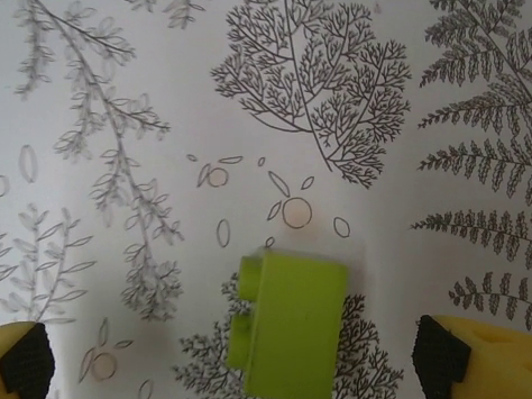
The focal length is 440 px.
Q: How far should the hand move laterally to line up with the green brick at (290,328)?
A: 13 millimeters to the right.
